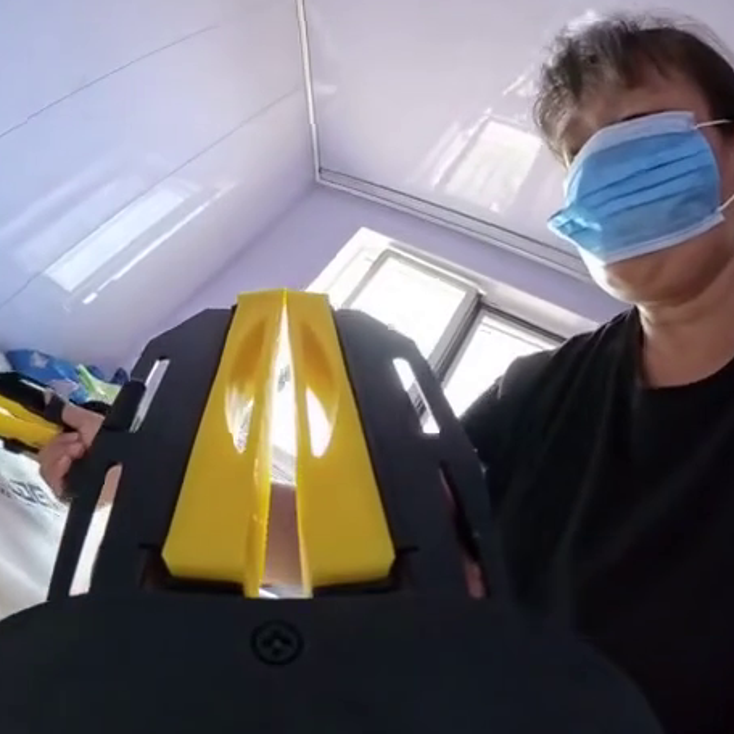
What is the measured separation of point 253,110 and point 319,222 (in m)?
0.987

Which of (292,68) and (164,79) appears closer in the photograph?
(164,79)

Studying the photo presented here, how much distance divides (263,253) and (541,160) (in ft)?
6.332

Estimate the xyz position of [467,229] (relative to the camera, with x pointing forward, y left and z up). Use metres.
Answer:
(3.038, -0.720, 0.933)

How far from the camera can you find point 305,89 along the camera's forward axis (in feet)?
8.741

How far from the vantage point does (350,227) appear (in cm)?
314.2

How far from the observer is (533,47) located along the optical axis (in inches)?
73.99

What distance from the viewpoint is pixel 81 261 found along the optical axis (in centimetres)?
192.9

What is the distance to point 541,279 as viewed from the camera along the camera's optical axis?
2915 millimetres

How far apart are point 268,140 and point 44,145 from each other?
1.520 meters

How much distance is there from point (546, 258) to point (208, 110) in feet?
7.642

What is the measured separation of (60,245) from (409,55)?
218.0cm

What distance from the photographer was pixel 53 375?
1668 mm

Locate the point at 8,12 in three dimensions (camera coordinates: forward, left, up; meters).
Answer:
(0.979, 1.314, 1.300)

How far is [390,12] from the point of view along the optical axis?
2.023 meters

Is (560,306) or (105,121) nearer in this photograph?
(105,121)

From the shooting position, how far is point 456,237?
3.078 m

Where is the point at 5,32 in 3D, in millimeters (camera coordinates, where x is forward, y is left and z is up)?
(1020, 1337, 1227)

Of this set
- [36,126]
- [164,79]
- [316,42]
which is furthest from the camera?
[316,42]

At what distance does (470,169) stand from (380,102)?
0.716 m

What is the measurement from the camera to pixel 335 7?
211.0 cm

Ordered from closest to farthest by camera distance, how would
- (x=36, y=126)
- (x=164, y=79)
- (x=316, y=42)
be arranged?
(x=36, y=126), (x=164, y=79), (x=316, y=42)

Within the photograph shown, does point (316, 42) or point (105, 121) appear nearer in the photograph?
point (105, 121)
